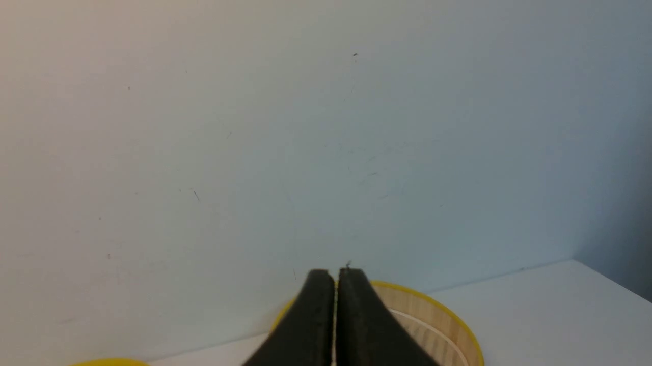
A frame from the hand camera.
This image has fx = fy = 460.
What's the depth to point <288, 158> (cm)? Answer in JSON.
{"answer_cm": 57.5}

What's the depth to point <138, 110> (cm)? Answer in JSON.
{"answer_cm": 47.8}

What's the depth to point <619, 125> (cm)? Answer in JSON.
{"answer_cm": 82.7}

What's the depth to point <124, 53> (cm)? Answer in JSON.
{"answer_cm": 45.1}

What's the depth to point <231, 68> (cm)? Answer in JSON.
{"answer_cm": 50.0}

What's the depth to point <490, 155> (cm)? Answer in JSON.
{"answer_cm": 72.3}

